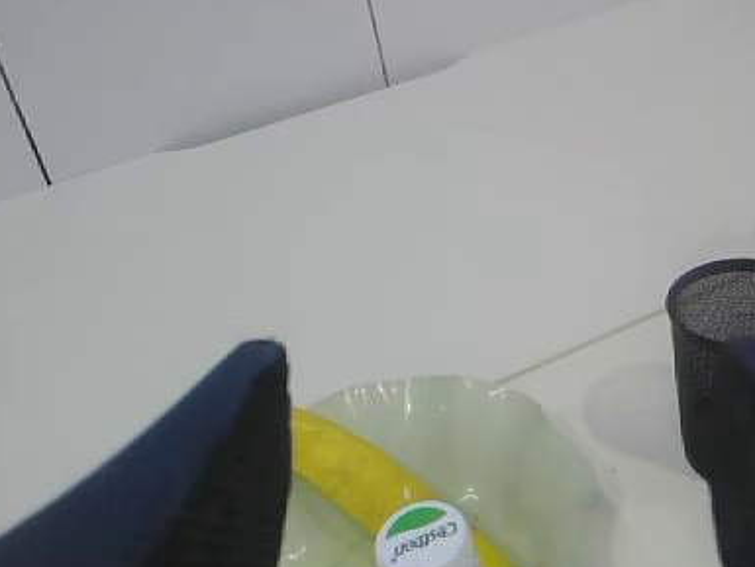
After a 500 mm push forward along its pointing axis, is the end effector still shy of the banana located at column 342, row 463? Format: JSON -> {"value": false}
Before grasping the banana located at column 342, row 463, does the gripper need to go left? Format: JSON -> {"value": true}
Find the gripper-frame vertical offset from the pointing axis to the banana located at column 342, row 463. Report lengths in millimeters. Format: JSON Count down as positive. -> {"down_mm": 279}
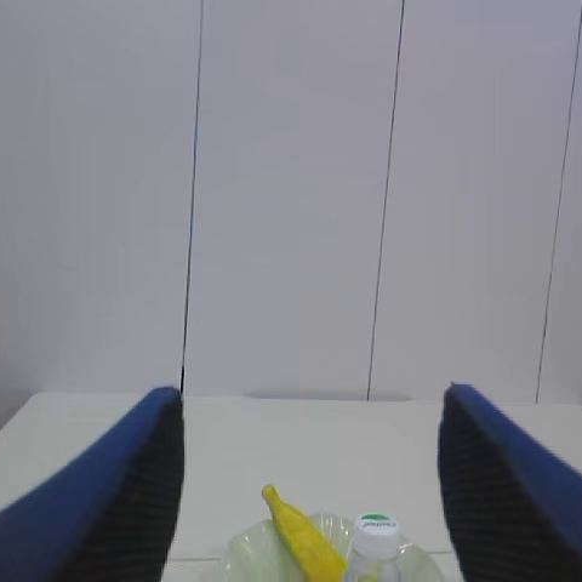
After a 500 mm push forward along its pointing axis, is the end effector still shy of the bottle cap located at column 376, row 536? Format: JSON -> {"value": false}
Before grasping the bottle cap located at column 376, row 536, does the gripper need to go left? Format: JSON -> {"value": false}
Find the gripper-frame vertical offset from the pointing axis to the bottle cap located at column 376, row 536. Report lengths in millimeters. Format: JSON Use signs: + is down. -> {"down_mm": 228}
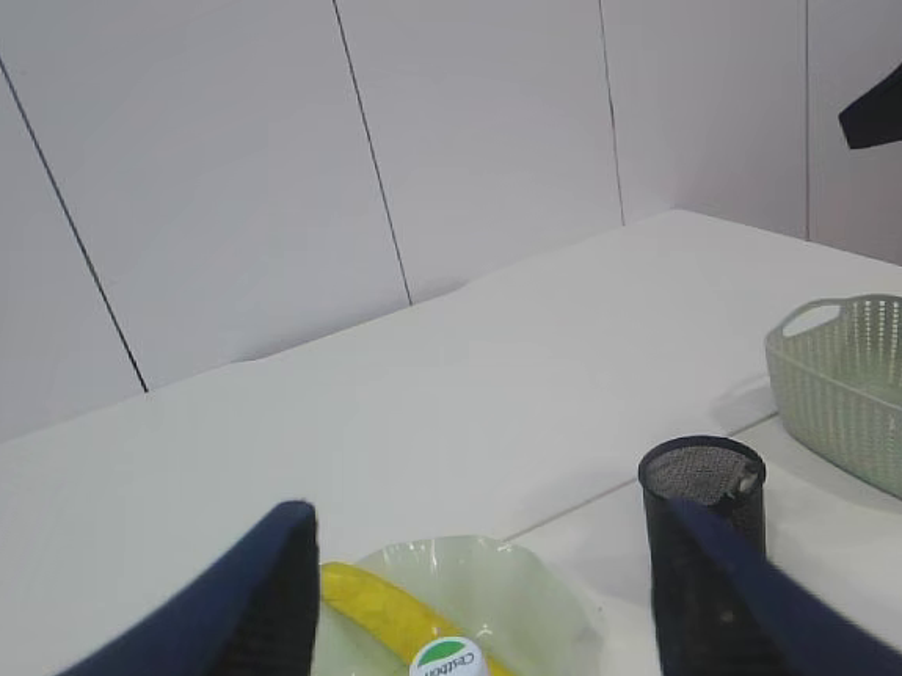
After a 200 mm push forward along its pointing axis, is the end effector still shy of the bottle cap located at column 449, row 675? Format: JSON -> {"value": false}
Before grasping the banana located at column 403, row 623, does the gripper need to go left? Format: JSON -> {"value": true}
Find the gripper-frame vertical offset from the pointing axis to the bottle cap located at column 449, row 675. Report lengths in millimeters. Format: JSON Use signs: + is down. -> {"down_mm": 163}
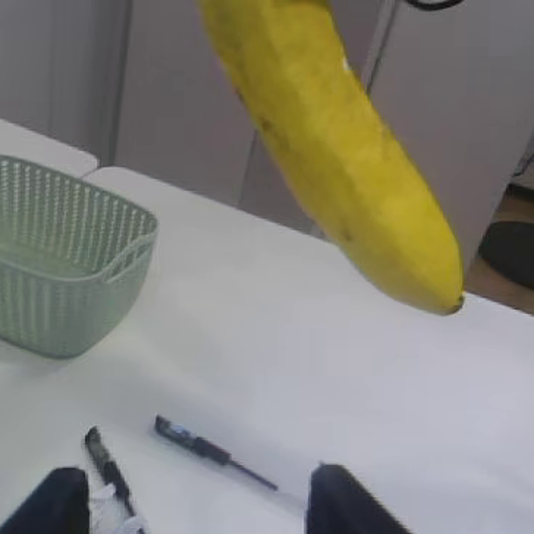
After a 110 mm push forward along its pointing axis, is the end effector still shy of the banana located at column 349, row 172? Format: JSON -> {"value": true}
Before grasping the banana located at column 349, row 172, does the gripper need to go left? Format: JSON -> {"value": false}
Find the gripper-frame vertical offset from the pointing axis to the banana located at column 349, row 172. Report lengths in millimeters. Format: JSON Count down as positive. -> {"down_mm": -15}
